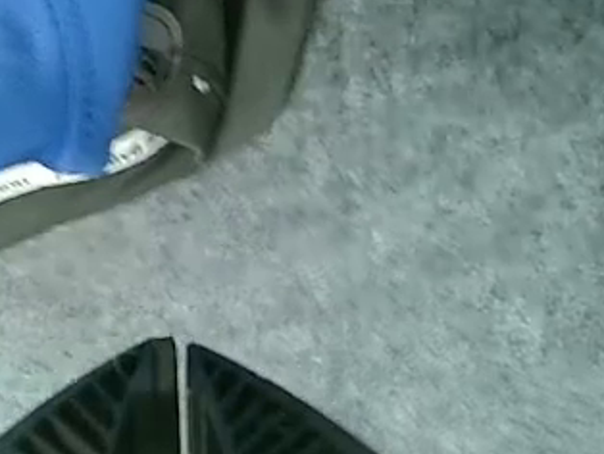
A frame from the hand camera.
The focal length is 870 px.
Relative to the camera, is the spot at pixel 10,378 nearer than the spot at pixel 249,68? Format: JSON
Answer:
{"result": false}
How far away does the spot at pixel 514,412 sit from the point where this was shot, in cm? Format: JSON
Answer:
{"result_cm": 24.4}
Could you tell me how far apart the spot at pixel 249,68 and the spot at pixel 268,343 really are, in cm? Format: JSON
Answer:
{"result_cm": 7.9}
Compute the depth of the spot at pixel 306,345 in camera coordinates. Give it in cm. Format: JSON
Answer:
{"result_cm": 24.7}
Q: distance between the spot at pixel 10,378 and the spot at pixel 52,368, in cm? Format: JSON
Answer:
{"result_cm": 1.4}
